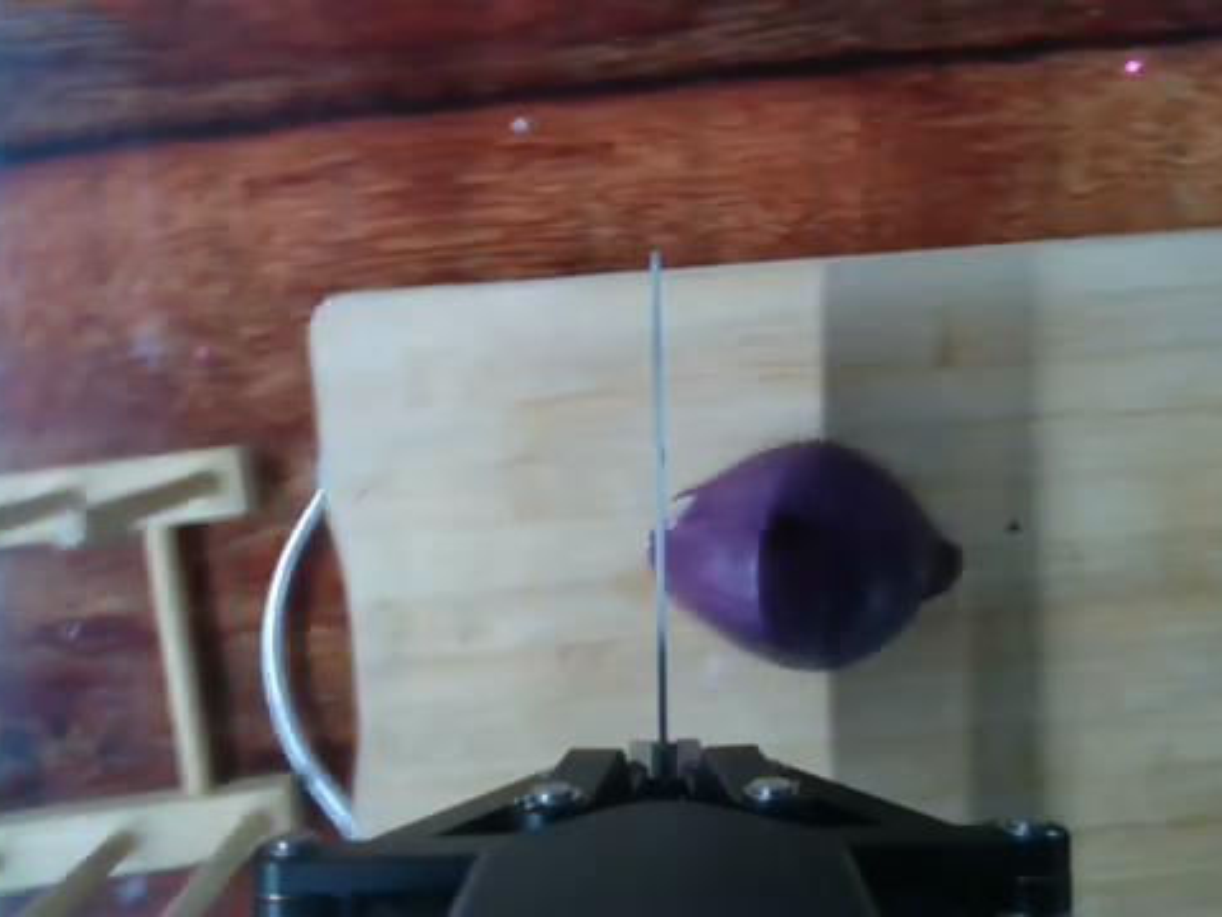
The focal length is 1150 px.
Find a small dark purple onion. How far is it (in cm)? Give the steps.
Pixel: (810, 559)
Opposite edges: (723, 471), (881, 645)
Size in the image = √((881 − 723)² + (645 − 471)²) = 235 px
Real size ≈ 7.3 cm
Depth = focal length × real size / size in the image = 1150 × 7.3 / 235 = 35.7 cm
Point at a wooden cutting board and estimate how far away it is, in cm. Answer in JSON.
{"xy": [1088, 383], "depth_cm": 37.8}
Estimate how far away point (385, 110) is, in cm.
37.8
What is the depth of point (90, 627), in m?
0.384
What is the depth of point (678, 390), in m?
0.372
